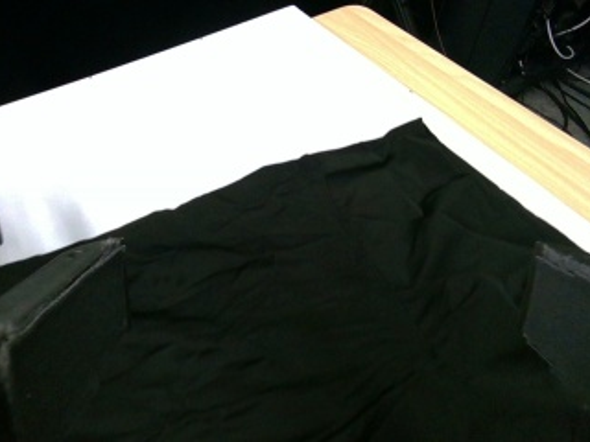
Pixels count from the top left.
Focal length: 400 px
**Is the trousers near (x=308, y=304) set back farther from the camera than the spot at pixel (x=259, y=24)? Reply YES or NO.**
NO

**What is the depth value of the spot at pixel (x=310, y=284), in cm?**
The depth is 25.5 cm.

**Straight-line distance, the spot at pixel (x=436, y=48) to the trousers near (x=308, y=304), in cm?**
132.1 cm

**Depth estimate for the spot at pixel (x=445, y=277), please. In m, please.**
Around 0.257 m.

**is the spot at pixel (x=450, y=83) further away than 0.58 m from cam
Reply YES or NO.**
NO

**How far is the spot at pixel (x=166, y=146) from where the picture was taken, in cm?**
34.2 cm.

